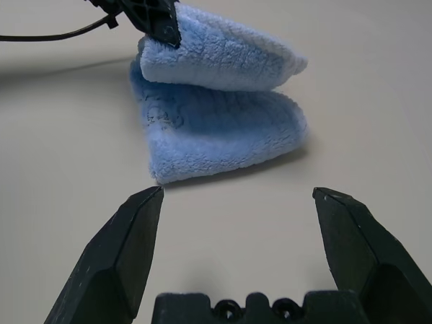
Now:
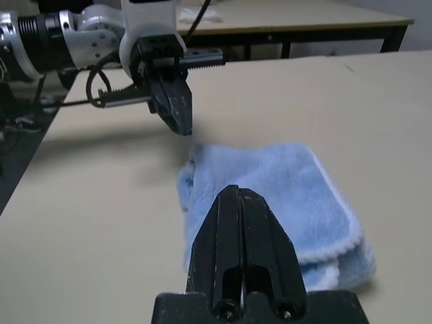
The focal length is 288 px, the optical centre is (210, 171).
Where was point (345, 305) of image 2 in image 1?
on the gripper
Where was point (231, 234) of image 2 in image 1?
on the gripper
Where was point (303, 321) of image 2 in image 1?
on the gripper
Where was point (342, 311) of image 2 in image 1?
on the gripper
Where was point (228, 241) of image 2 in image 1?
on the gripper
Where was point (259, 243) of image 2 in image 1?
on the gripper
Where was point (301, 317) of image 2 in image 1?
on the gripper
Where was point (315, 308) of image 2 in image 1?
on the gripper
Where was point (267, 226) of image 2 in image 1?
on the gripper
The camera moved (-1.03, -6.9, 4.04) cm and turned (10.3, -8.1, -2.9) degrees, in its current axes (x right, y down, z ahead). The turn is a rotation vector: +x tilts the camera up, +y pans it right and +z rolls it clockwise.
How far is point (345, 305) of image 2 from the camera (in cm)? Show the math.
Same point in image 1: it moves with the camera, so can't triangulate
Depth ≈ 6.3 cm
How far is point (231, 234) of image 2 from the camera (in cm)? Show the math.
Same point in image 1: it moves with the camera, so can't triangulate
Depth ≈ 9.0 cm
